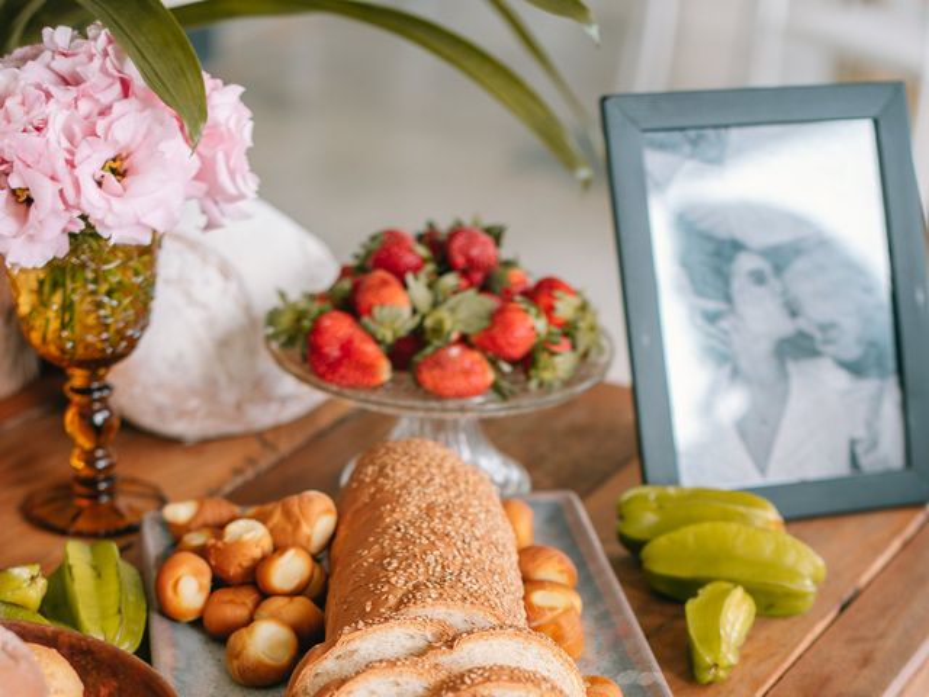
Q: Along the viewing direction, how far away is the sesame seed baguette @ (423, 543)?
(A) 0.96m (B) 0.52m
A: (A)
Q: From where this photo was taken, how far away is the vase pedestal foot?
(A) 1.13m (B) 0.53m
A: (A)
Q: Please report the distance between the lens and the glass pedestal cake stand.
(A) 1.12m (B) 0.70m
A: (A)
